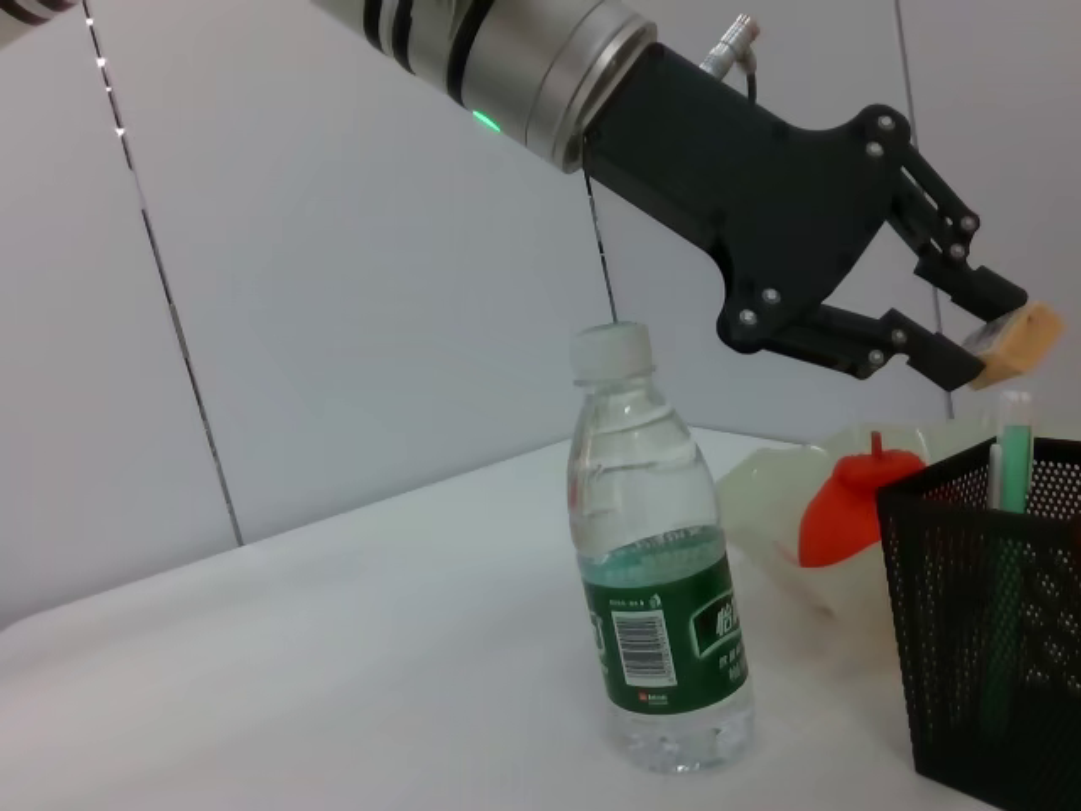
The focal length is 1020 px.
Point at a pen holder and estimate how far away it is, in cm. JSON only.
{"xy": [995, 627], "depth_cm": 32.9}
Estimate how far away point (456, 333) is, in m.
0.955
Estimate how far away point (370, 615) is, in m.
0.652
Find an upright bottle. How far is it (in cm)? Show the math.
Pixel: (654, 576)
Edges: (603, 325), (698, 770)
Span in the image = √((698 - 603)² + (770 - 325)²) = 455 px
Actual span ≈ 17.8 cm
Depth = focal length · actual span / span in the image = 1020 · 17.8 / 455 = 39.9 cm
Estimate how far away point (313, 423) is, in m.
0.907
